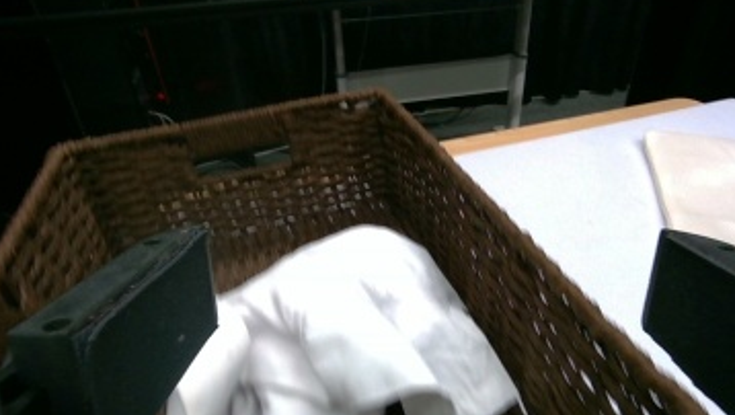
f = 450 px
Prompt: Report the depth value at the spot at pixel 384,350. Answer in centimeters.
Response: It's roughly 18.2 centimeters from the lens.

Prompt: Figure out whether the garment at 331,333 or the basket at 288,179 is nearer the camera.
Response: The garment, by the look of it.

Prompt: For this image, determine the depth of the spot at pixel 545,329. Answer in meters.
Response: About 0.207 meters.

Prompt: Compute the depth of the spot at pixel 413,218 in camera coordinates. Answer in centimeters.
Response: About 38.2 centimeters.

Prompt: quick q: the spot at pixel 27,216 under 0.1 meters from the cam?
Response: No.

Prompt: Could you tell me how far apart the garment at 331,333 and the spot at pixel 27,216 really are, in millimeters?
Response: Roughly 213 millimeters in a straight line.

